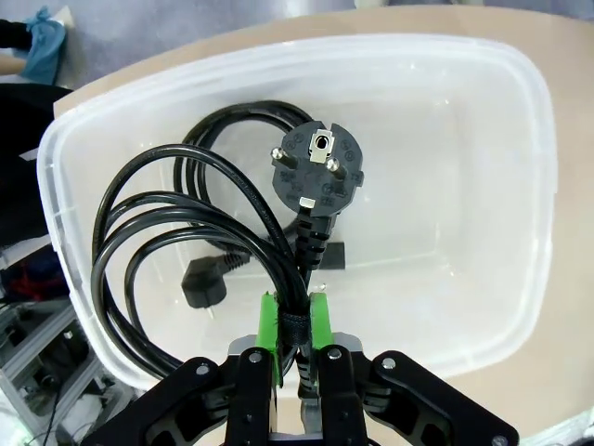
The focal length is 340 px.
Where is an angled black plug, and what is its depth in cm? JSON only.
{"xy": [205, 283], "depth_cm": 27.0}
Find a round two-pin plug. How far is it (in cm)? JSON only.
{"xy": [316, 172], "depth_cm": 12.1}
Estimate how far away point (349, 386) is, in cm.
9.0
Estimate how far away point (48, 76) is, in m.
1.047
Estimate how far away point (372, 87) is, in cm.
24.0
